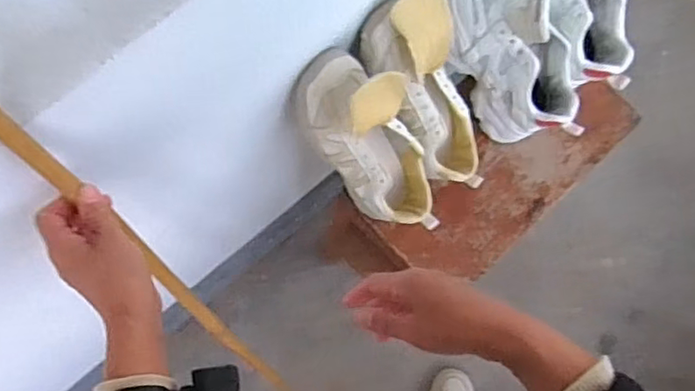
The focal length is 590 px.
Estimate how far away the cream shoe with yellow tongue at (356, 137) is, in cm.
68.4
